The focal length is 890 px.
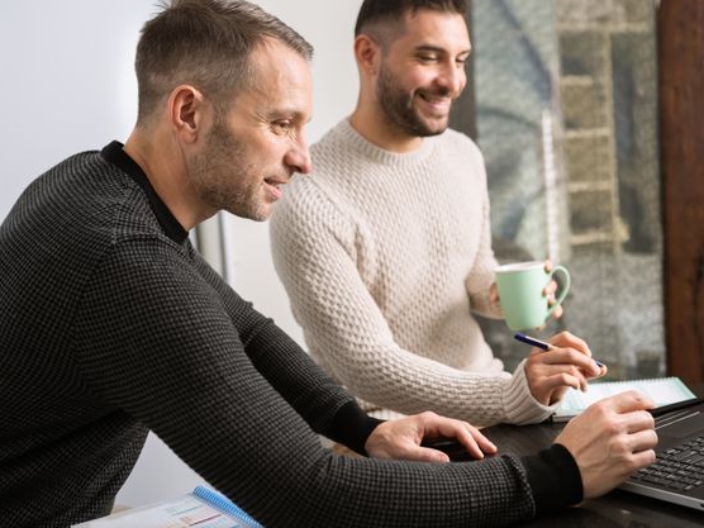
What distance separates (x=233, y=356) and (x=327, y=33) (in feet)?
6.40

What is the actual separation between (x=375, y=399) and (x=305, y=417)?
0.28 m

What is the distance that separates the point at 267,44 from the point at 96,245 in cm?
36

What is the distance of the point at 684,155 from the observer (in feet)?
8.82

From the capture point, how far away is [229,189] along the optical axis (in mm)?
1182

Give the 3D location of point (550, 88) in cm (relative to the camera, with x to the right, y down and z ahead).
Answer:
(65, -57, 290)

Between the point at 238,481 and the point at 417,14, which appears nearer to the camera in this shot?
the point at 238,481

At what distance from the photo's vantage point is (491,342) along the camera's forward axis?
3079 millimetres

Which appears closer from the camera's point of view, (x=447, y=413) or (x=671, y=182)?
(x=447, y=413)

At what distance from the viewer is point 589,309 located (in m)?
2.95

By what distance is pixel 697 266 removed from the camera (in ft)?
8.92

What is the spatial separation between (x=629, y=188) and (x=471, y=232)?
42.0 inches

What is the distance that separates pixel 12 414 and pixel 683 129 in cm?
220

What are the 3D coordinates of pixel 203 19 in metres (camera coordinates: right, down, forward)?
(-0.20, -0.32, 1.19)

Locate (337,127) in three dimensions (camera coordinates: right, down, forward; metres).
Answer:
(-0.03, -0.30, 1.96)

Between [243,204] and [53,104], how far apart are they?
1.24 metres

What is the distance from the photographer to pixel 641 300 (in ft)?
9.40

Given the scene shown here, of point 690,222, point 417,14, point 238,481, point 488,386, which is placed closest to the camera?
point 238,481

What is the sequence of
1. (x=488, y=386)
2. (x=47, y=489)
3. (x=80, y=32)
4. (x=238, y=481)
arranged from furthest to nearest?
(x=80, y=32) > (x=488, y=386) > (x=47, y=489) > (x=238, y=481)

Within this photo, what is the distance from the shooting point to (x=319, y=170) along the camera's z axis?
1869mm

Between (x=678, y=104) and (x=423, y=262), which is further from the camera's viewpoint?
(x=678, y=104)

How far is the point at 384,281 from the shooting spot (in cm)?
186

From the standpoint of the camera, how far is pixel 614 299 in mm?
2912
